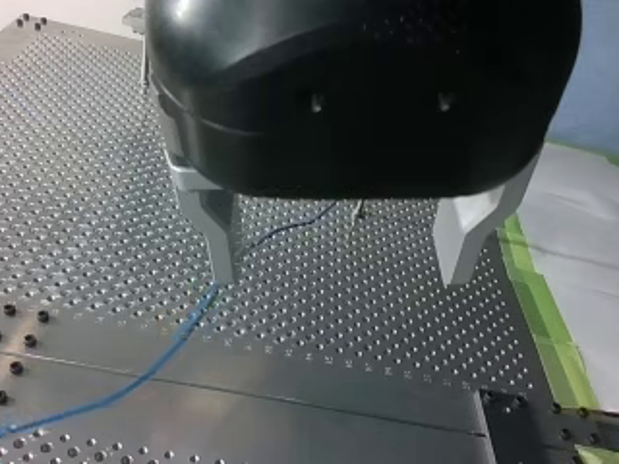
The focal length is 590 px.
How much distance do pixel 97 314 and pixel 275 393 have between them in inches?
7.18

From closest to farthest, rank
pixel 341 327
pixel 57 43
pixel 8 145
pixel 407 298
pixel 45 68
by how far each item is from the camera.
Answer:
pixel 341 327, pixel 407 298, pixel 8 145, pixel 45 68, pixel 57 43

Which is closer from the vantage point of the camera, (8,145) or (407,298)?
(407,298)

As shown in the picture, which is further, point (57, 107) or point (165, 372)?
point (57, 107)

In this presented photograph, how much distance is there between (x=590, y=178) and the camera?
1.052 metres

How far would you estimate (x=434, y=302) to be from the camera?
67.2 centimetres

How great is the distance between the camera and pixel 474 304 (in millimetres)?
687

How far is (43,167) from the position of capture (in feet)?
2.302

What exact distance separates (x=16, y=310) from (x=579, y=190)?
0.874m

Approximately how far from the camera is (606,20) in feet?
4.533

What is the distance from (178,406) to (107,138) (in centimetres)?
43.4

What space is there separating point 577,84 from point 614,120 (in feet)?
0.376

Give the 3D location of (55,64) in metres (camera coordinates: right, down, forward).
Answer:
(-0.394, -0.259, 0.912)

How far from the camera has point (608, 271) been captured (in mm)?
821

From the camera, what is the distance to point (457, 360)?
0.607 meters

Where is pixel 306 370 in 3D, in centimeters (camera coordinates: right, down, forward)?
(-0.3, 13.1, 55.1)

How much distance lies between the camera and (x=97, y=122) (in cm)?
80.8

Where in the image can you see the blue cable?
(161,360)
